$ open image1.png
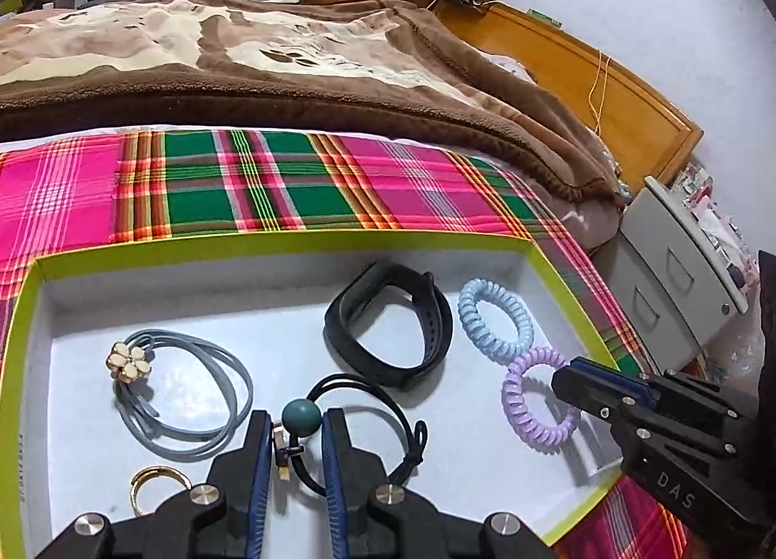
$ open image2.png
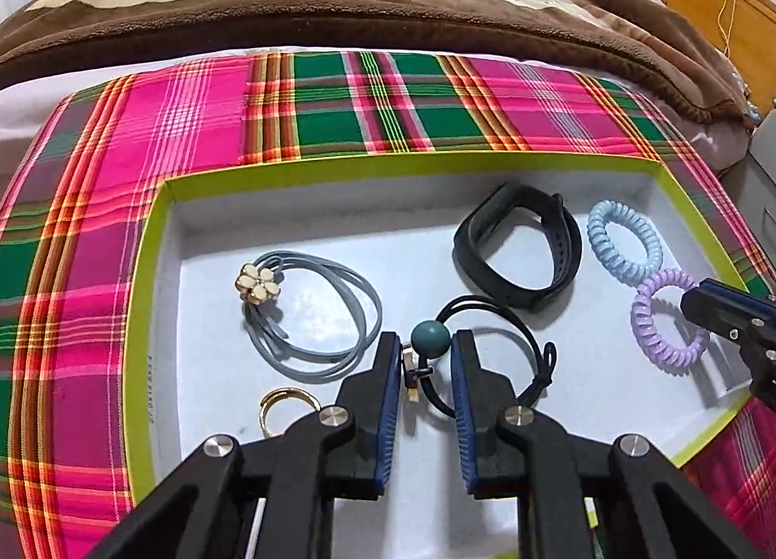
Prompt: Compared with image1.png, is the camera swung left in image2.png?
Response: yes

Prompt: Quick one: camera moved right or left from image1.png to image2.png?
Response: left

